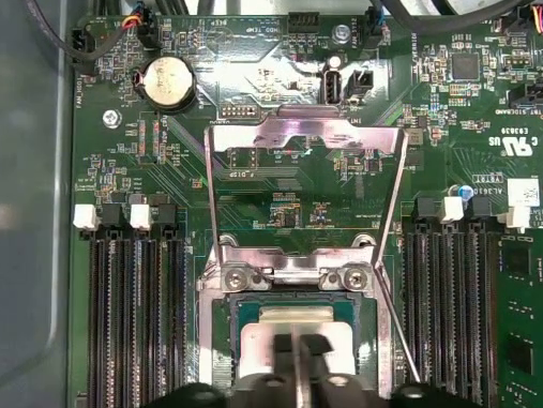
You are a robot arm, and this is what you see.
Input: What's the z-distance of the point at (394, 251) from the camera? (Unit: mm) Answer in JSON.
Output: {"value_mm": 171}
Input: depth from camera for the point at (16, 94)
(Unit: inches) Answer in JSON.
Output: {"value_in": 5.5}
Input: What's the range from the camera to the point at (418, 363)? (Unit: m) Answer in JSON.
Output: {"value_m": 0.168}
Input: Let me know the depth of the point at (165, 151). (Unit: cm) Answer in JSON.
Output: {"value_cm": 17.2}
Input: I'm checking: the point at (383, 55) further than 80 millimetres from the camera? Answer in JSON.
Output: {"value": true}
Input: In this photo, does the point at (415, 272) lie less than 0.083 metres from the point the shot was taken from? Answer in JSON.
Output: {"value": false}
